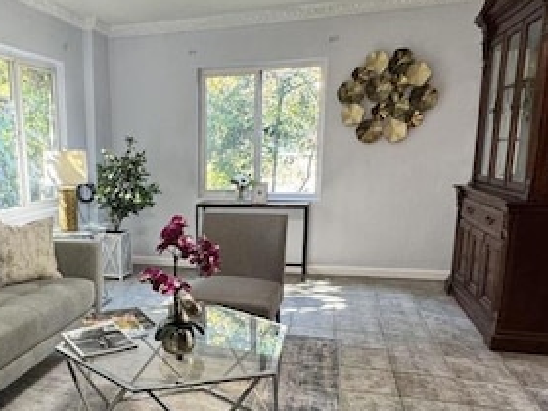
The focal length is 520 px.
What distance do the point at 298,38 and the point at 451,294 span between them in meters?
2.64

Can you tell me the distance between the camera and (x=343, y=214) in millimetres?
5289

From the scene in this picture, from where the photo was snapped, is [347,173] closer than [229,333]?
No

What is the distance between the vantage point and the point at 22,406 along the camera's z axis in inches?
88.9

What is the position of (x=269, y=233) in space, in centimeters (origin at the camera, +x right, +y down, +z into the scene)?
(-6, 20, 348)

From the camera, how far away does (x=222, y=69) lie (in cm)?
530

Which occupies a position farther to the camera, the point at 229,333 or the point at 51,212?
the point at 51,212

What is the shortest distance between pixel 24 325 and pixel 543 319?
2966mm

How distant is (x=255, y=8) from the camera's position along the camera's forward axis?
5.01 metres

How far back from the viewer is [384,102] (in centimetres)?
509

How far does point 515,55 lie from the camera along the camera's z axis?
154 inches

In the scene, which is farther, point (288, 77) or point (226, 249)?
point (288, 77)

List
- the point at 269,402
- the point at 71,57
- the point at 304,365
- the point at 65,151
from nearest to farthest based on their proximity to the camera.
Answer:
the point at 269,402
the point at 304,365
the point at 65,151
the point at 71,57

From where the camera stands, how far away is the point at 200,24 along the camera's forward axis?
5210 millimetres

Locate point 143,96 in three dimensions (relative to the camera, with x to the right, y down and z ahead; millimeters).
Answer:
(-1384, -1104, 5377)

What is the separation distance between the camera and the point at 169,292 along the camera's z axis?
76.9 inches

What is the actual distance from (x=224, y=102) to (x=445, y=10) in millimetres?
2006

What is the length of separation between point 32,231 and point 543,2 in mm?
3200

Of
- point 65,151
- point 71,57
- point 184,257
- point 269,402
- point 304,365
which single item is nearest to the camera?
point 184,257

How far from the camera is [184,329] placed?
2.02m

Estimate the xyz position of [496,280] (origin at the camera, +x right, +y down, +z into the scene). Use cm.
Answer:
(131, 50, 355)

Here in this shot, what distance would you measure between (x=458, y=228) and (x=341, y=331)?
1.56 meters

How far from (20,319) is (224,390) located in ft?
3.55
